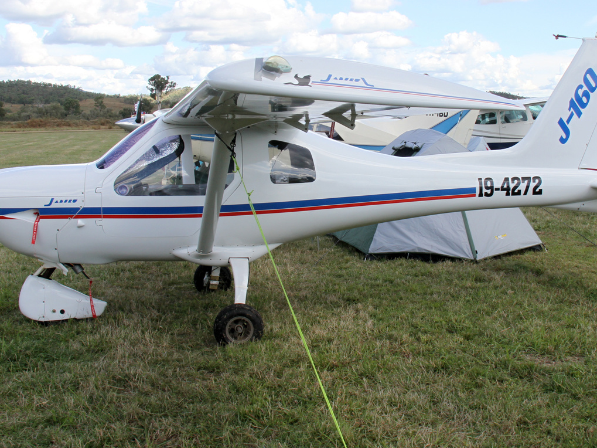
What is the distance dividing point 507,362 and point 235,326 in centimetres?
210

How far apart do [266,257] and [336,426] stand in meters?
4.05

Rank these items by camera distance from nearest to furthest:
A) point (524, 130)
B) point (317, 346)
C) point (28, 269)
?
point (317, 346)
point (28, 269)
point (524, 130)

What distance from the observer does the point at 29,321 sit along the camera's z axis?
4737 millimetres

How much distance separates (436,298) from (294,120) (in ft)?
7.73

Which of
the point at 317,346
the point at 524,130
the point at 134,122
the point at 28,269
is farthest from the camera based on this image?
the point at 524,130

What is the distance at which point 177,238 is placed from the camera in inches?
184

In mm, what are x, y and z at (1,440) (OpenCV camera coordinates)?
(-1669, 1211, 3096)

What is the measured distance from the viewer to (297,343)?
4.25m

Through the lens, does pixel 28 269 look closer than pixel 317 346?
No

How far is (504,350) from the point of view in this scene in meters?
4.01

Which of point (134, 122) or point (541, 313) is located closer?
point (541, 313)

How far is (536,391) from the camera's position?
343cm

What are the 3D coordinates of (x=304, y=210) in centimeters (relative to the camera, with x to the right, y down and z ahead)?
(5, -13, 469)

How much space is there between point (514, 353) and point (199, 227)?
277cm

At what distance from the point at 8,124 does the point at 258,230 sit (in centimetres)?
6298

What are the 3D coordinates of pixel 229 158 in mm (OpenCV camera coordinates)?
(-546, -525, 4153)

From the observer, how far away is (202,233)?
14.5ft

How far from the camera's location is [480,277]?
5875mm

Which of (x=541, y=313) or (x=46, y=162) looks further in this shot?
(x=46, y=162)

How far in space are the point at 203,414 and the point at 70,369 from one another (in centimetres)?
120

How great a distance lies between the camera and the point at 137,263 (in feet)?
22.7

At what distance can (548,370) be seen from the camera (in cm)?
368
